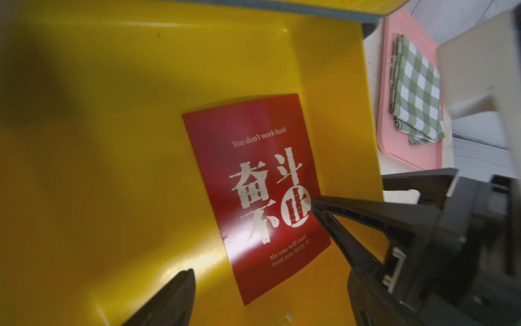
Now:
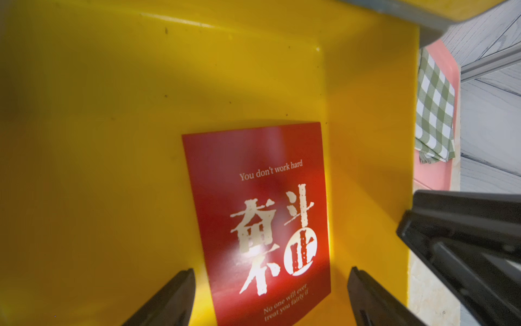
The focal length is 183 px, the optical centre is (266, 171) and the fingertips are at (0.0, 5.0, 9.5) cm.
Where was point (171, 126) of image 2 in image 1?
[172, 108]
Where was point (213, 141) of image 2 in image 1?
[207, 117]
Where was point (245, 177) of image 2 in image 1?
[237, 144]
